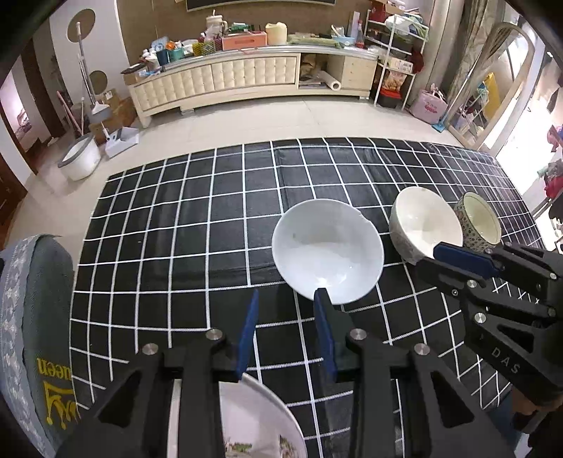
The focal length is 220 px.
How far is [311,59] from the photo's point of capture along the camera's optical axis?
1184 mm

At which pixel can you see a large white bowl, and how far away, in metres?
(327, 252), 0.247 metres

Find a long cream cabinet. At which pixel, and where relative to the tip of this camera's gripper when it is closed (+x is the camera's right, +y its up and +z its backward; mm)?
[228,81], offset (-354, 1017, -944)

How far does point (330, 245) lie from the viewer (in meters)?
0.248

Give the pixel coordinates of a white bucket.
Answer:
[79,158]

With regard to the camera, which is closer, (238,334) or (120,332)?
(238,334)

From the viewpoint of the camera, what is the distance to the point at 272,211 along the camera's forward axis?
28.7 centimetres

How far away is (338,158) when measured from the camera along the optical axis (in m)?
0.347

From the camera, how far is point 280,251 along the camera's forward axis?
0.211 metres

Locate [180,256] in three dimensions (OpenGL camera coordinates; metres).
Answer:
(-0.132, -0.025, -0.250)

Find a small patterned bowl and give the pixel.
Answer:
(478, 220)

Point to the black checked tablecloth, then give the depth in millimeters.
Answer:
(176, 246), 256 millimeters

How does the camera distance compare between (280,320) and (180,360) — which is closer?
(180,360)

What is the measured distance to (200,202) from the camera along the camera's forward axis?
0.292 metres

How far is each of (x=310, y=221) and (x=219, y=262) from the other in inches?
4.63

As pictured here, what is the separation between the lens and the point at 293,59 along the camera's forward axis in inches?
40.10

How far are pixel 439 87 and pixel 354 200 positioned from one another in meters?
1.896

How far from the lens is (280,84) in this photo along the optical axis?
1.173m

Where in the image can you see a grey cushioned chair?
(31, 317)

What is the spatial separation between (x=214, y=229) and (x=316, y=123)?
1126mm

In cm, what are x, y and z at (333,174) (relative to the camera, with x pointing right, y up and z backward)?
(7.6, 9.8, -32.6)

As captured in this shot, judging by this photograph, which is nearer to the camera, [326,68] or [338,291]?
[338,291]

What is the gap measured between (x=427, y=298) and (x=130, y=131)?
169.2cm
